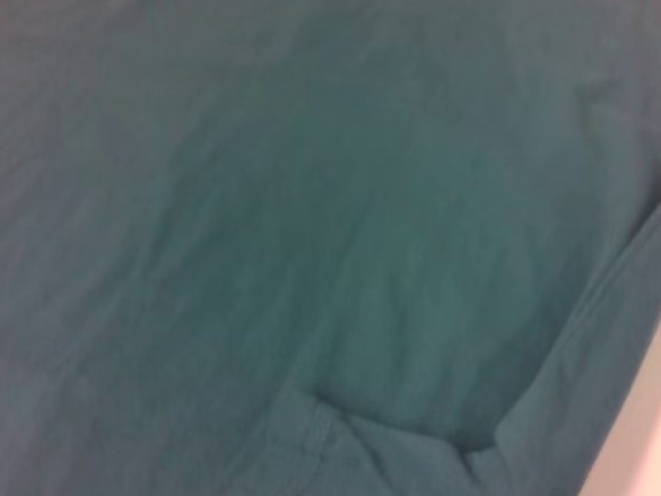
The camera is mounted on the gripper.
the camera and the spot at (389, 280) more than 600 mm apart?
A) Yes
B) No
B)

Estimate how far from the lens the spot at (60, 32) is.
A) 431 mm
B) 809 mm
A)

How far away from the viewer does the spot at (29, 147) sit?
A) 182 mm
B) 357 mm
B)

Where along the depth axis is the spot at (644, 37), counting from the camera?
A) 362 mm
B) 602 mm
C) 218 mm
A)

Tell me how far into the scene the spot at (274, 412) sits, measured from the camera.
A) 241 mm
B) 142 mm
A)

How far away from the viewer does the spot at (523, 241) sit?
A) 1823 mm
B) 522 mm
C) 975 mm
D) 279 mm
D)

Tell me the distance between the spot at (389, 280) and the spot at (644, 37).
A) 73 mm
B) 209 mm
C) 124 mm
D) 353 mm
B)

